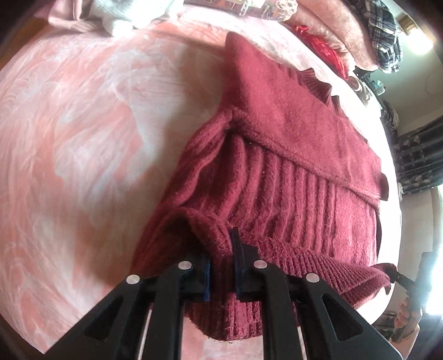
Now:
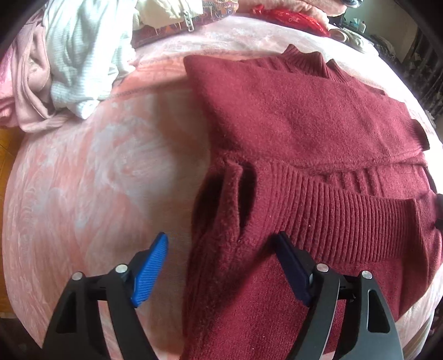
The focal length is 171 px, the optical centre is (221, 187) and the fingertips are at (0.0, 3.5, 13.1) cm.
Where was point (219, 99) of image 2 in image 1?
[246, 73]
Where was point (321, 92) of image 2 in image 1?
[317, 111]
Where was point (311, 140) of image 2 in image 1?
[296, 136]
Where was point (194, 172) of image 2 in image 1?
[198, 114]
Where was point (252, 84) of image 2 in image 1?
[270, 77]
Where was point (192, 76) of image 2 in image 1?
[231, 47]
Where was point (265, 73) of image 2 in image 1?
[282, 76]
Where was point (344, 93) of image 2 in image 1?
[334, 121]
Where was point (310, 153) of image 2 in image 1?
[293, 143]
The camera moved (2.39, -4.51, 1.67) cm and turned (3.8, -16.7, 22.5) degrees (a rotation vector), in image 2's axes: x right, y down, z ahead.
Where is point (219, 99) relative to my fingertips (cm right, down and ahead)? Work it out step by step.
Match in image 1: (246, 73)
Lens distortion: too large to triangulate
Depth ≈ 13.7 cm
Right of the camera ≈ -0.1 cm
Down from the camera ≈ -7.8 cm
From the fingertips = (right, down, depth) − fingertips = (-0.1, -7.8, 13.7) − (0.0, 3.5, 13.1) = (-0.1, -11.3, 0.6) cm
Would the fingertips close on that exact spot? no
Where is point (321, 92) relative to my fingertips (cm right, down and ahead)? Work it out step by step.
Match in image 1: (317, 111)
Lens distortion: too large to triangulate
Depth ≈ 16.4 cm
Right of the camera ≈ 12.8 cm
Down from the camera ≈ -12.1 cm
From the fingertips = (right, down, depth) − fingertips = (12.8, -12.1, 16.4) − (0.0, 3.5, 13.1) = (12.8, -15.6, 3.3) cm
Would the fingertips close on that exact spot? no
